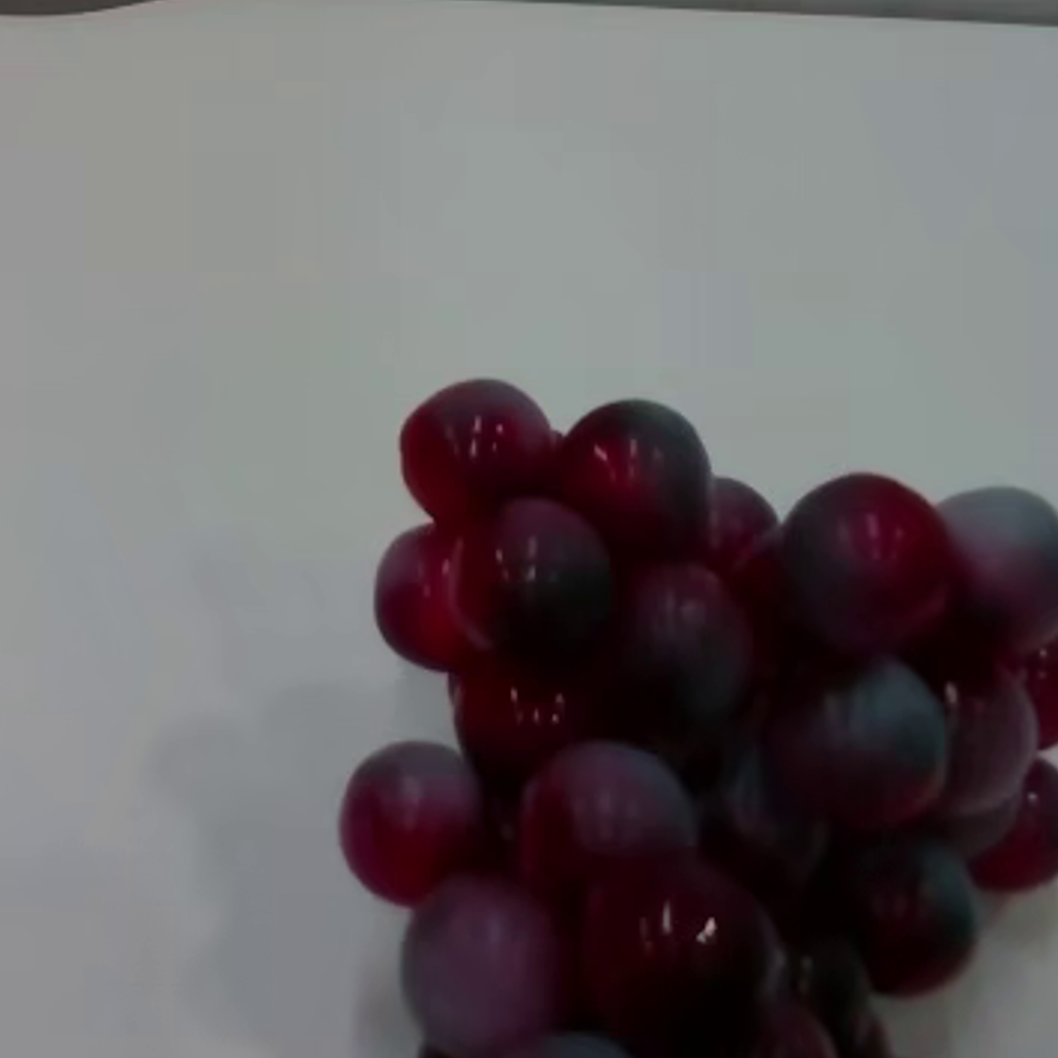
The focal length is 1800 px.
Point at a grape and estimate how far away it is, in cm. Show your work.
Pixel: (410, 805)
Opposite edges: (350, 864), (468, 768)
Apparent size = √((468 - 350)² + (864 - 768)²) = 152 px
Physical size ≈ 1.9 cm
Depth = focal length × physical size / apparent size = 1800 × 1.9 / 152 = 22.5 cm
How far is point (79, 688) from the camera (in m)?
0.28
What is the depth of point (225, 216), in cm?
39.3
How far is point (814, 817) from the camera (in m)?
0.21
